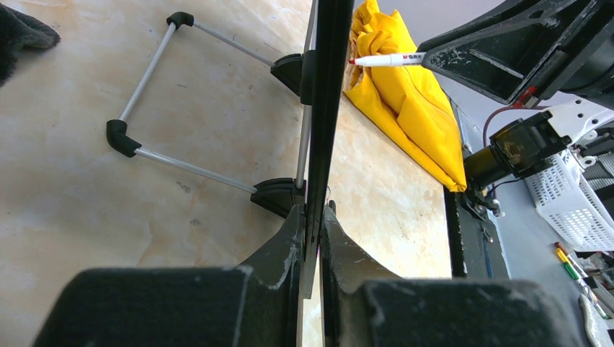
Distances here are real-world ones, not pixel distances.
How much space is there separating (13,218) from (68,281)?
16.0 cm

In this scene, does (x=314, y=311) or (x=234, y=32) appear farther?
(x=234, y=32)

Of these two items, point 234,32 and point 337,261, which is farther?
point 234,32

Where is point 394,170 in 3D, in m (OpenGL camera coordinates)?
(0.108, 0.003, -0.413)

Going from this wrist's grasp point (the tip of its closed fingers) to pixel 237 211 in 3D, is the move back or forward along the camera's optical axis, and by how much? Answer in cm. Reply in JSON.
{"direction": "forward", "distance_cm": 7.7}

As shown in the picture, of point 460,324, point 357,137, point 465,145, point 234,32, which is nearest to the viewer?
point 460,324

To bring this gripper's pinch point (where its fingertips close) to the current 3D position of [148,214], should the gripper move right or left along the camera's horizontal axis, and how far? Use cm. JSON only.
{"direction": "left", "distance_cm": 9.7}

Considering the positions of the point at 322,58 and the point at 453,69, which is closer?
the point at 322,58

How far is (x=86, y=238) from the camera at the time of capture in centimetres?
15.9

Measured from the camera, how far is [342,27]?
6.8 centimetres

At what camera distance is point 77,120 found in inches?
7.27

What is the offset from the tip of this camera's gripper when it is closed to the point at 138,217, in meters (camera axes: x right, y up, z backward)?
(-0.101, -0.007, -0.031)

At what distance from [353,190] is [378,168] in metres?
0.073

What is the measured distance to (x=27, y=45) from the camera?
18.6 cm

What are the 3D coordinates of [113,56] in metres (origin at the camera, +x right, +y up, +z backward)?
(-0.142, 0.084, -0.222)

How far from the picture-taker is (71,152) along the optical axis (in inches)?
6.85

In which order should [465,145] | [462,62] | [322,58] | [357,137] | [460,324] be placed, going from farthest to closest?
[465,145] > [357,137] > [462,62] > [322,58] > [460,324]

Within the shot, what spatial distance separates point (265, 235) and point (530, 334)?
0.212m

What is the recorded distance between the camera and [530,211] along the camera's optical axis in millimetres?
766

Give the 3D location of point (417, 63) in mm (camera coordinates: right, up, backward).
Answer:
(86, 90, -255)

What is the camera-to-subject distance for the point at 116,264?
0.162 meters

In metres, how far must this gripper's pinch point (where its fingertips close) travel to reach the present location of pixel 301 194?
0.067

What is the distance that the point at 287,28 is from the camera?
414mm

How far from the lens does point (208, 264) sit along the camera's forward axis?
194 mm

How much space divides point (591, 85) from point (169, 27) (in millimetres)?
358

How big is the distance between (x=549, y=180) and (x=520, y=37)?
2.546 feet

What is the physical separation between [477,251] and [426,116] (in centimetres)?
21.1
